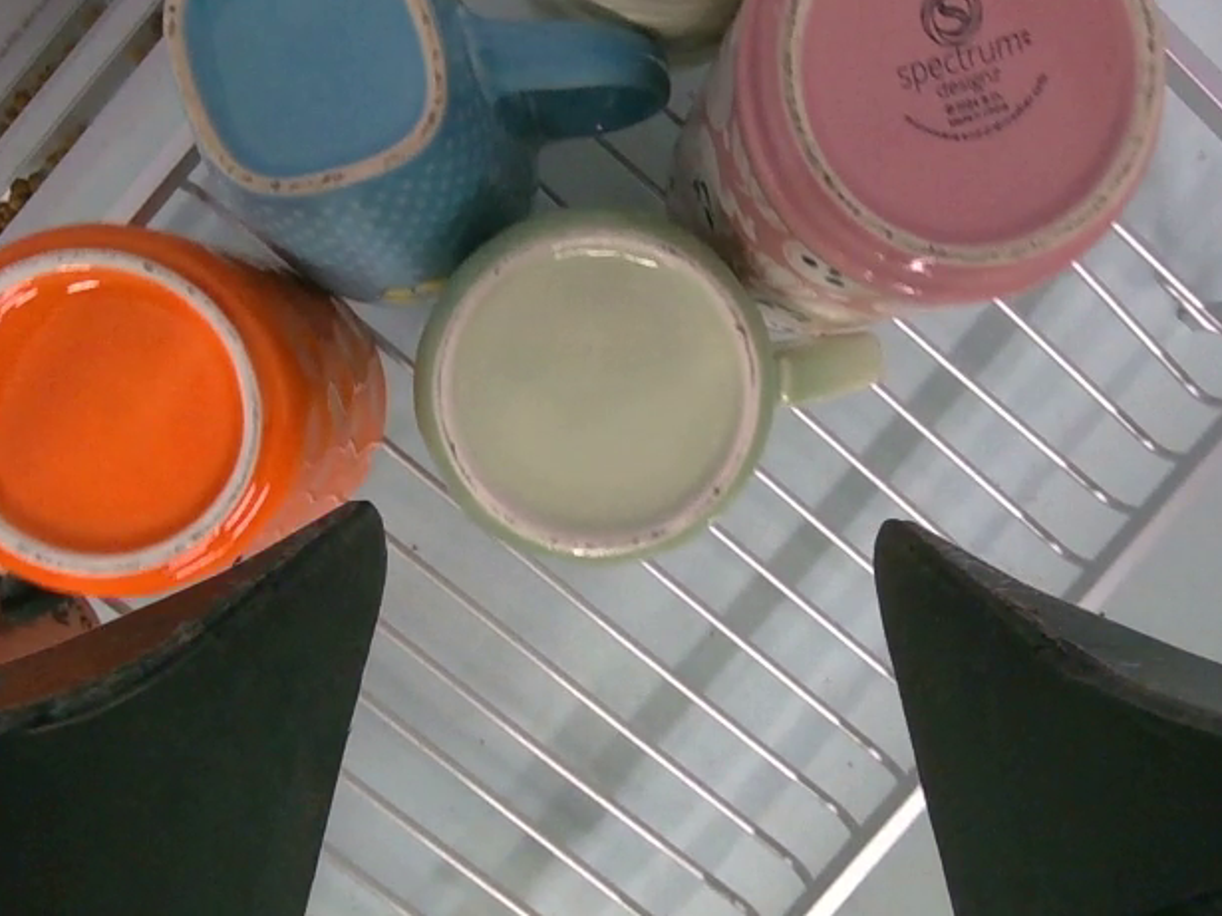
the pale green mug @ (599, 390), width
No need to be exact.
I'd estimate 8 cm.
how far apart the dish rack @ (742, 638) and the light blue mug @ (334, 100)
No need to be exact.
Straight line: 24 cm.
If you measured straight from the pink mug @ (950, 122) to the orange mug @ (116, 410) with a ruler, what would you get? No need to be exact.
roughly 18 cm
